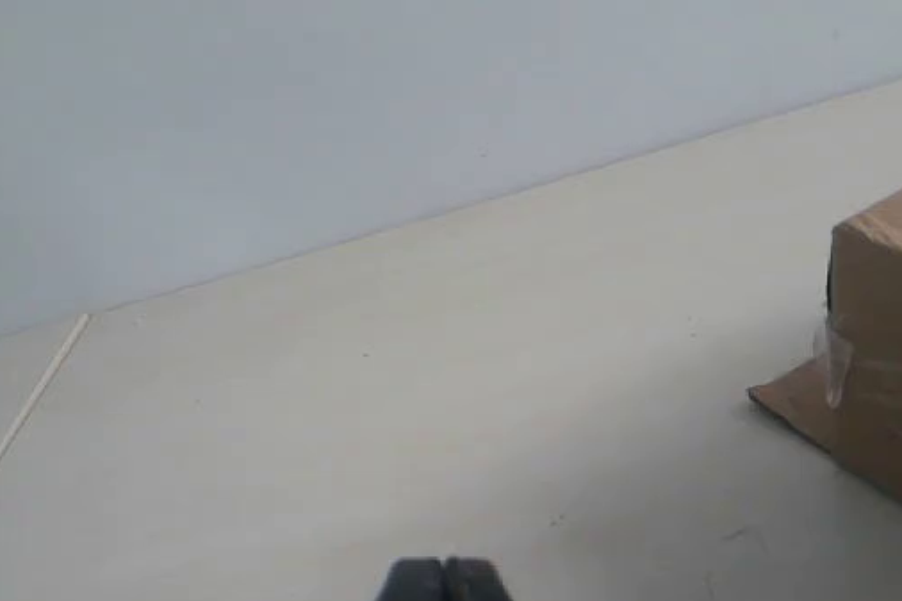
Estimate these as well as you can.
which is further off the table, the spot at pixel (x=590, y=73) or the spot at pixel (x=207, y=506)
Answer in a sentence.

The spot at pixel (x=590, y=73) is higher.

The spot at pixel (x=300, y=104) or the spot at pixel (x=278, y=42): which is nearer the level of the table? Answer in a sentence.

The spot at pixel (x=300, y=104) is lower.

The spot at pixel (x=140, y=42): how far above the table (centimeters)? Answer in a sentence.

It's 17.9 cm up.

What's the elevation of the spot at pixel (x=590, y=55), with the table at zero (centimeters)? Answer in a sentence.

Its height is 8.0 cm.

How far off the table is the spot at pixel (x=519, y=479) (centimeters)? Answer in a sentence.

It's 0.0 cm up.

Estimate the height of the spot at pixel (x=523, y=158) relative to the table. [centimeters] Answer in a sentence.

Its height is 2.4 cm.

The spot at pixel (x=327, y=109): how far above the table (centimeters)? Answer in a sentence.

It's 10.1 cm up.

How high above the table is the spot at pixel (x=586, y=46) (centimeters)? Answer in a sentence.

Its height is 8.6 cm.

